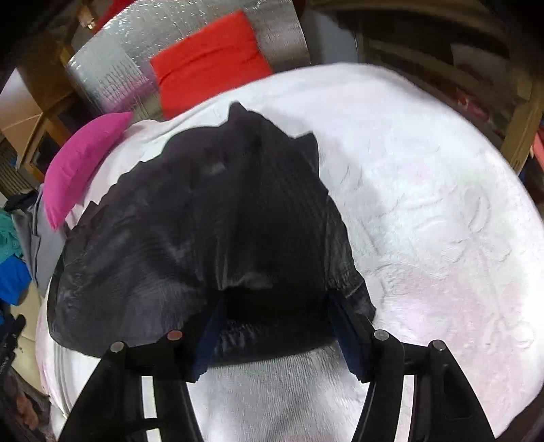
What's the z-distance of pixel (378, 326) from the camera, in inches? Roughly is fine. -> 5 in
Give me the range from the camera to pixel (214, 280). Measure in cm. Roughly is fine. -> 12 cm
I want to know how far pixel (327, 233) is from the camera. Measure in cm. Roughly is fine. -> 12 cm
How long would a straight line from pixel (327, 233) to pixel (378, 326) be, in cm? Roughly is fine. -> 8 cm
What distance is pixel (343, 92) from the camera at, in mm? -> 285 mm
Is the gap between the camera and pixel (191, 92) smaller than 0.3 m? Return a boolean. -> False
